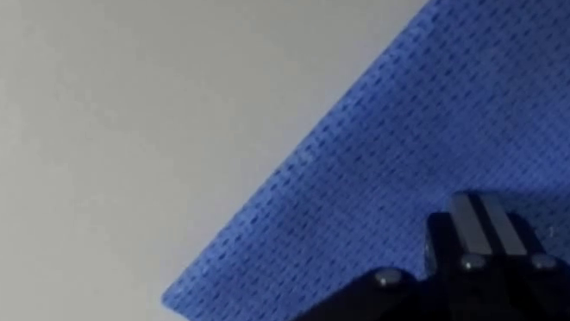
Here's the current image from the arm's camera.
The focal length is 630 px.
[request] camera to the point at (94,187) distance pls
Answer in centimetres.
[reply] About 18.5 cm.
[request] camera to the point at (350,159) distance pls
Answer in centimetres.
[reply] About 16.7 cm.
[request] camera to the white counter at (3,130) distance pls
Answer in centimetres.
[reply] About 18.2 cm.
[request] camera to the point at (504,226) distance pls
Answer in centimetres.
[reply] About 14.5 cm.
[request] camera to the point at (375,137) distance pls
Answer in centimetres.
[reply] About 16.4 cm.
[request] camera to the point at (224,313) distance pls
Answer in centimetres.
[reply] About 18.7 cm.
